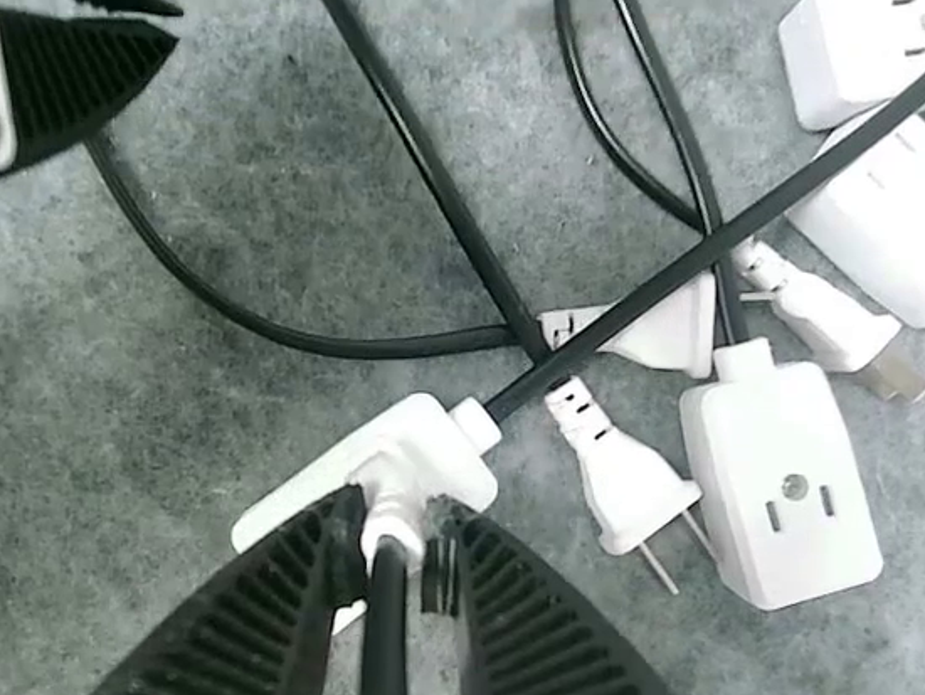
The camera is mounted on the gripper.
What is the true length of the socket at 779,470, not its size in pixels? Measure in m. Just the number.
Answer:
0.057
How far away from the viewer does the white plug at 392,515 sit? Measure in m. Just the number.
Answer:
0.121
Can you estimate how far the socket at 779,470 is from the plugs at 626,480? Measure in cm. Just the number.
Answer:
3.3
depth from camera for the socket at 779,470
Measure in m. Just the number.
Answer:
0.165
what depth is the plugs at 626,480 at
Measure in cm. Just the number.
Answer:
16.9
